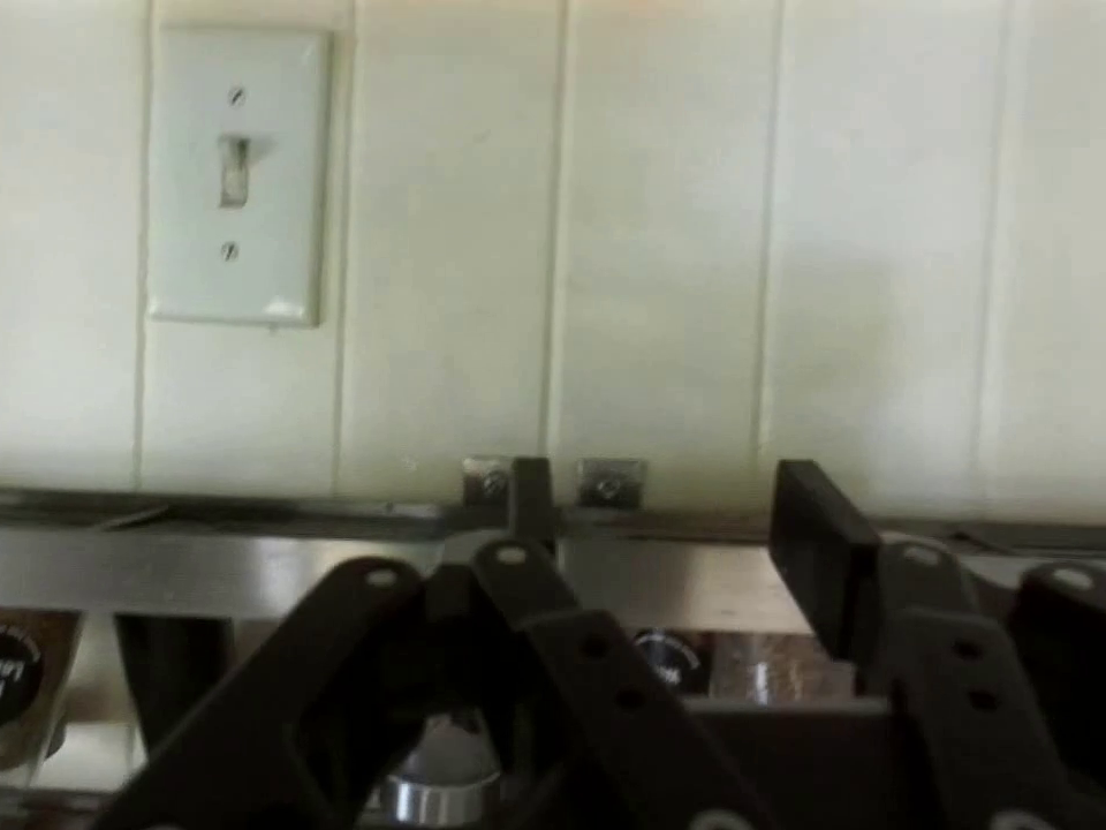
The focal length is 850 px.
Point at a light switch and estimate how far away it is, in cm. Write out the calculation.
Pixel: (236, 165)
Edge pixels: (149, 171), (324, 179)
Size in the image = sqrt((324 - 149)^2 + (179 - 171)^2) = 175 px
Real size ≈ 7.2 cm
Distance from the camera = focal length * real size / size in the image = 850 * 7.2 / 175 = 35.0 cm
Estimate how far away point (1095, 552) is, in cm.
28.3
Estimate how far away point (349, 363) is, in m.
0.34
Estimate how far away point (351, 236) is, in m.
0.34
